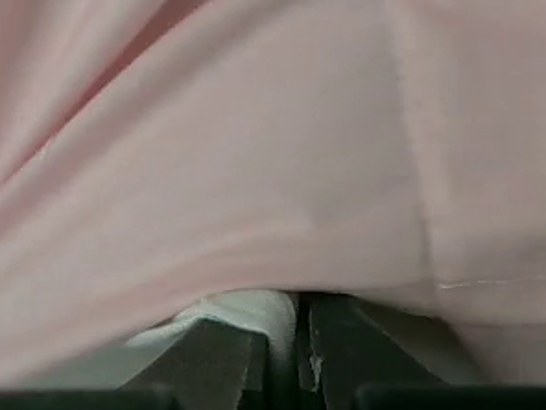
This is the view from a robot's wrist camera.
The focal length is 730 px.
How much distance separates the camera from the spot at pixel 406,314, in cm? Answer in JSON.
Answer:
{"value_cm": 11.7}
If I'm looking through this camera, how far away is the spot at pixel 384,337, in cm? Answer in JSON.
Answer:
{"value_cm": 9.7}
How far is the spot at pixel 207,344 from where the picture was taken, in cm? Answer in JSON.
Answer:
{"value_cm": 9.5}
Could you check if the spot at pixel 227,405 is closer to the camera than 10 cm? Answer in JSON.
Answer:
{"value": true}
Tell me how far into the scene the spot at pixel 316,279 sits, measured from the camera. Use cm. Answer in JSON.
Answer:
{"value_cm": 11.4}
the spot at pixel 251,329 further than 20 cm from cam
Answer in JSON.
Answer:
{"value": false}
